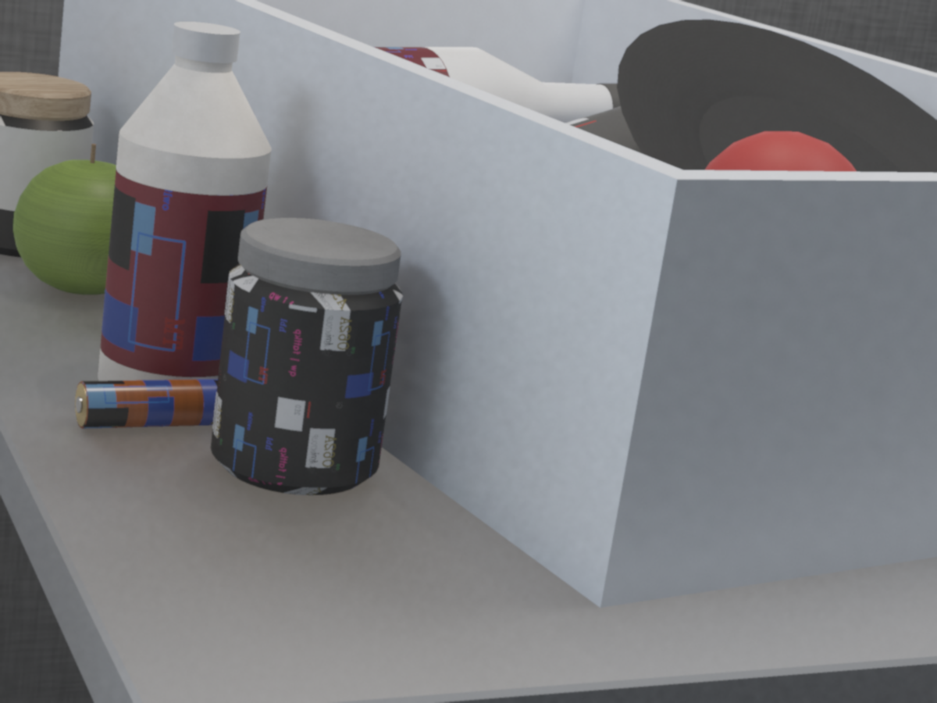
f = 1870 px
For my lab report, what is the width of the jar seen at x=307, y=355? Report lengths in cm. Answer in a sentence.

To grasp the jar seen at x=307, y=355, the gripper must open about 7.2 cm.

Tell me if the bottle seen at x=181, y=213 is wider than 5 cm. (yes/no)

Yes

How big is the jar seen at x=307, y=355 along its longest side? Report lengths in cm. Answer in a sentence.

The maximum extent of the jar seen at x=307, y=355 is roughly 11.9 cm.

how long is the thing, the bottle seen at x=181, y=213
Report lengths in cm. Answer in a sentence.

Lengthwise, the bottle seen at x=181, y=213 comes in at around 16.3 cm.

